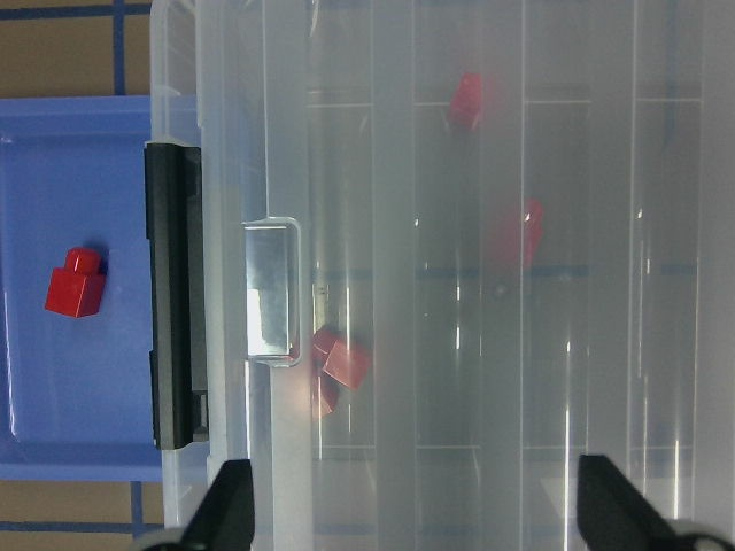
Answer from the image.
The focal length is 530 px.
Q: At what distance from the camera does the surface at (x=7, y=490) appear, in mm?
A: Roughly 492 mm.
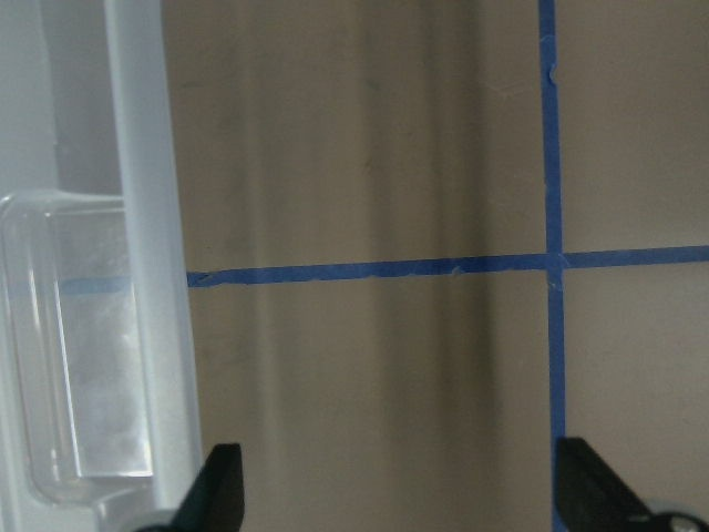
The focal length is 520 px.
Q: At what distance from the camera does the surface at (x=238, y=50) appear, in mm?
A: Roughly 313 mm.
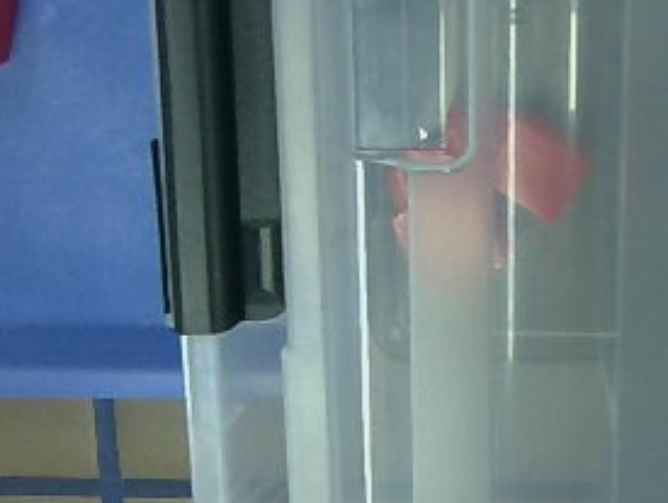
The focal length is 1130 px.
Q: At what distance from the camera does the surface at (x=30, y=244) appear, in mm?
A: Roughly 527 mm.
